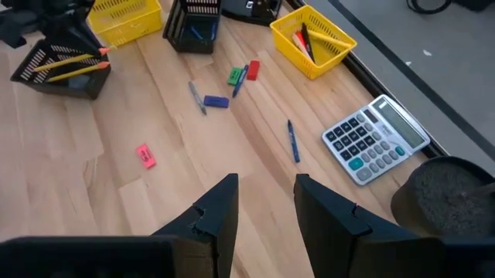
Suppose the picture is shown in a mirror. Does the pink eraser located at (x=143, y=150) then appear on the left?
no
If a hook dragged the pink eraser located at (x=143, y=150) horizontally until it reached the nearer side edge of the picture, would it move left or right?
left
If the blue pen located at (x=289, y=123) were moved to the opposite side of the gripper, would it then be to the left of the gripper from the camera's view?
yes
